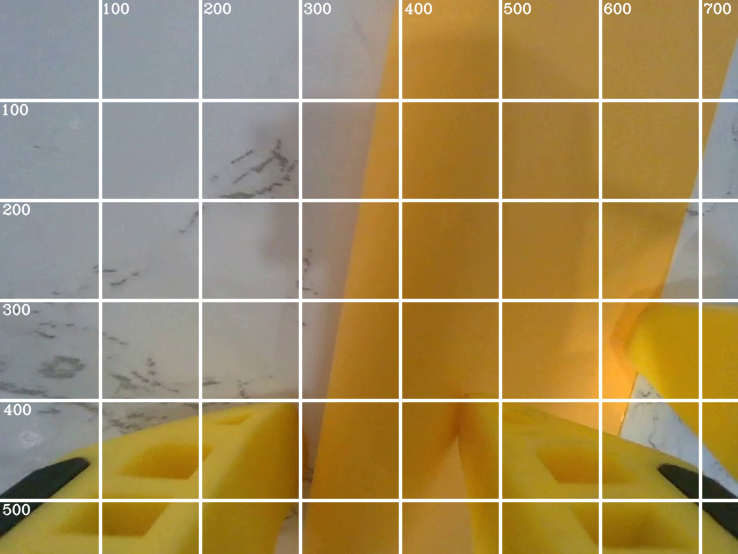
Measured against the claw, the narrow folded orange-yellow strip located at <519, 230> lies right.
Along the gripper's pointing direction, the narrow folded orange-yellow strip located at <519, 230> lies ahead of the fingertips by 1.9 centimeters.
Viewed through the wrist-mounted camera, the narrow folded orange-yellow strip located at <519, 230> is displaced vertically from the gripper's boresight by 3.4 centimeters up.
